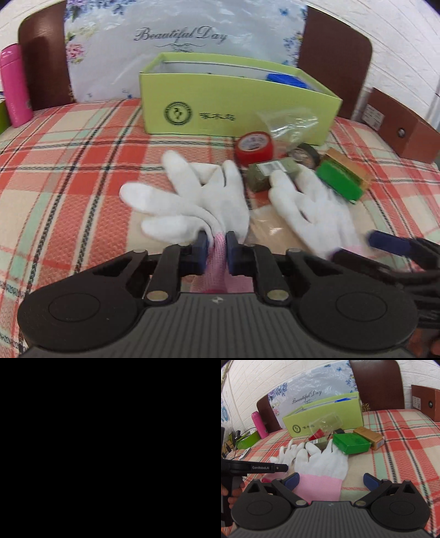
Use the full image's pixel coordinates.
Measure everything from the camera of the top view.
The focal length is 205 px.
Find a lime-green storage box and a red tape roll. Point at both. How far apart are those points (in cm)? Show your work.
Lime-green storage box: pixel (234, 110), depth ~ 24.8 cm
Red tape roll: pixel (254, 147), depth ~ 22.6 cm
Difference in the image plane ~ 5.7 cm
Depth difference = 24.8 - 22.6 = 2.2 cm
Distance = sqrt(difference in the image plane**2 + depth difference**2) = sqrt(5.7**2 + 2.2**2) = 6.1 cm
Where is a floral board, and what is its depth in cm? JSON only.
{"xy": [179, 50], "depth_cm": 31.8}
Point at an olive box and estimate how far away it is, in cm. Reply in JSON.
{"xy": [271, 175], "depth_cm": 20.0}
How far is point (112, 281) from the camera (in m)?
0.064
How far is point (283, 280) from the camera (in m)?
0.068
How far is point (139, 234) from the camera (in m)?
0.162
